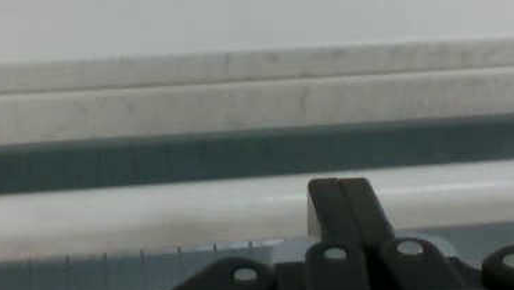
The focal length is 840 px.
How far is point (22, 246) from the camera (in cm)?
25.8
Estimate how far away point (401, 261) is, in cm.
14.4
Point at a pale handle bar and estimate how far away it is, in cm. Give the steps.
Position in the image: (111, 215)
Edge pixels: (208, 182), (213, 242)
Apparent span = √((213 - 208)² + (242 - 182)²) = 60 px
Physical span ≈ 2.0 cm
Depth = focal length · physical span / apparent span = 840 · 2.0 / 60 = 28.0 cm
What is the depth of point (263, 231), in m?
0.272
